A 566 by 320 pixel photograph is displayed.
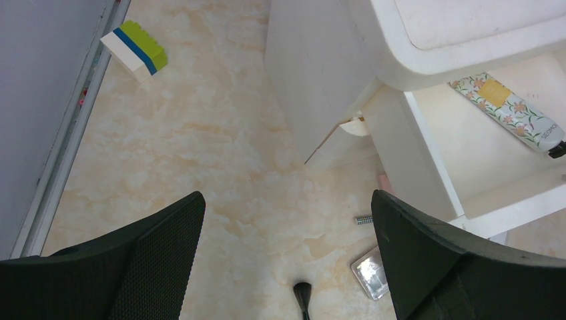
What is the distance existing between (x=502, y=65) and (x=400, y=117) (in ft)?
0.248

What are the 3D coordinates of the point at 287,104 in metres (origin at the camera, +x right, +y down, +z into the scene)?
(-0.001, -0.074, 0.383)

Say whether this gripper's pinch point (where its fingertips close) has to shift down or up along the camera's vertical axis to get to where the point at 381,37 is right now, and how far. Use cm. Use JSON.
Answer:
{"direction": "up", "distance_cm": 8.9}

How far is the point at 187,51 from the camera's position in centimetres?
41.9

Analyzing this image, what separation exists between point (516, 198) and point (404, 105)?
0.098m

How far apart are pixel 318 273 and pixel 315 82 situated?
0.237 meters

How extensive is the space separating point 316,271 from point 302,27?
0.935 feet

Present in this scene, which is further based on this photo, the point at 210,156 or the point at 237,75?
the point at 237,75

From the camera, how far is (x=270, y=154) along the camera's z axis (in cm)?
39.8

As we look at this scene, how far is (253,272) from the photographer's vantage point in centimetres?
35.6

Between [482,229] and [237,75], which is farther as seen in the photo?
[237,75]

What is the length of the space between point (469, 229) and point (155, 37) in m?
0.448

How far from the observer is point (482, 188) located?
0.248 metres

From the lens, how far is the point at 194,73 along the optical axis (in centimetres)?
41.2

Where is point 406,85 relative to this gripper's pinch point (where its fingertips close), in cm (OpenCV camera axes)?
(7.2, -6.5, 2.6)

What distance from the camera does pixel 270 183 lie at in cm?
38.7

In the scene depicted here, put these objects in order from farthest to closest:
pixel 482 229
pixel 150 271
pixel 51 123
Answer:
pixel 51 123 → pixel 482 229 → pixel 150 271

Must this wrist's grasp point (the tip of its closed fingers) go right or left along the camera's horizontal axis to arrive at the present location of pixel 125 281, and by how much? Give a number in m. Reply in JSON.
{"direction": "left", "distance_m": 0.044}

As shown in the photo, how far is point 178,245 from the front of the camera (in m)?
0.113

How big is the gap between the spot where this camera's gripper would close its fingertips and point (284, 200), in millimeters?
238

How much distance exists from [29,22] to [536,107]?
0.559m

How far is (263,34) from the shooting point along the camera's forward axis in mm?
444

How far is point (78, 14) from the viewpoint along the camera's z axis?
1.354 feet

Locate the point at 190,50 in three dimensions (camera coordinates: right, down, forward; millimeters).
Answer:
(-142, -161, 420)

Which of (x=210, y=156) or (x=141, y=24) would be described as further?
(x=141, y=24)

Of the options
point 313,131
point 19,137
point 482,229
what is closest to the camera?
point 482,229

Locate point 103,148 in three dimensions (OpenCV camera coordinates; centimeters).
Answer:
(-23.7, -1.5, 36.8)
